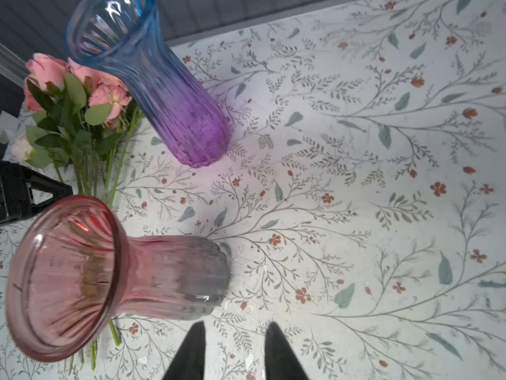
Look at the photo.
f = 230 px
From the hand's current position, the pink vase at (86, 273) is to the left.
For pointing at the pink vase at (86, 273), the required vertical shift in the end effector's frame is down.
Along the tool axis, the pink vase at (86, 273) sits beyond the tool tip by 9.3 cm.
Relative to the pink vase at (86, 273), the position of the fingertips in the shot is lower.
